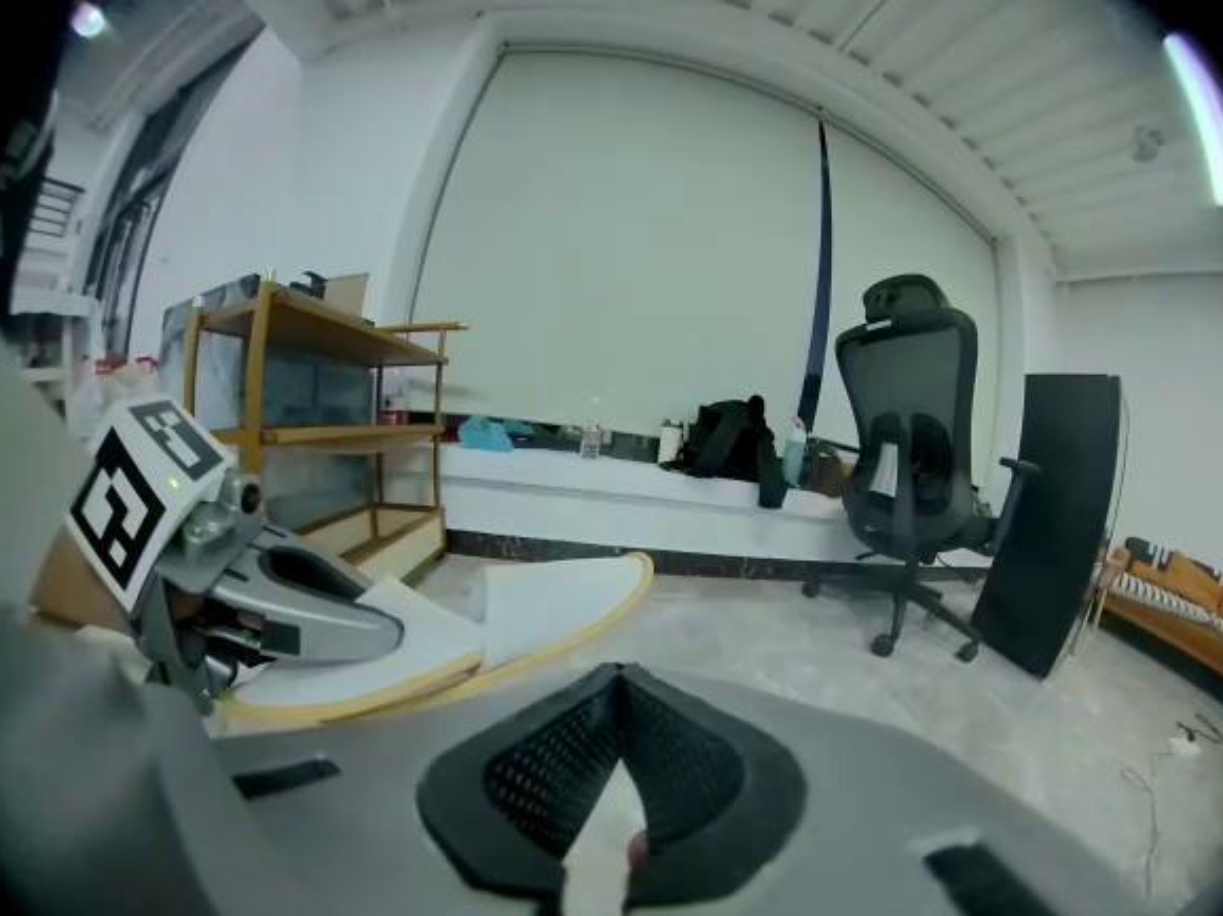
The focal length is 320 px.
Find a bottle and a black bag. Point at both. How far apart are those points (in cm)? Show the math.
Bottle: pixel (792, 464), depth ≈ 118.8 cm
Black bag: pixel (731, 441), depth ≈ 103.2 cm
Gap across the image ≈ 32.3 cm
Depth gap = 118.8 - 103.2 = 15.6 cm
Distance = sqrt(gap across the image^2 + depth gap^2) = sqrt(32.3^2 + 15.6^2) = 35.9 cm
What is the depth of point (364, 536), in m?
0.92
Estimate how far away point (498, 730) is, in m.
0.06
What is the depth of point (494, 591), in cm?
19.2
